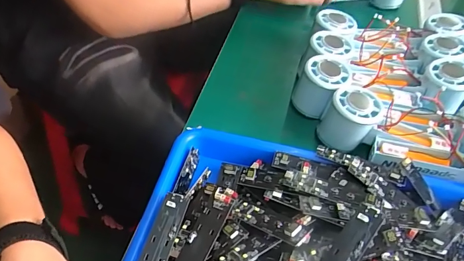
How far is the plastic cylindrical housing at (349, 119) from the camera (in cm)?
44.2
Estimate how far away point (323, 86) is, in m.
0.45
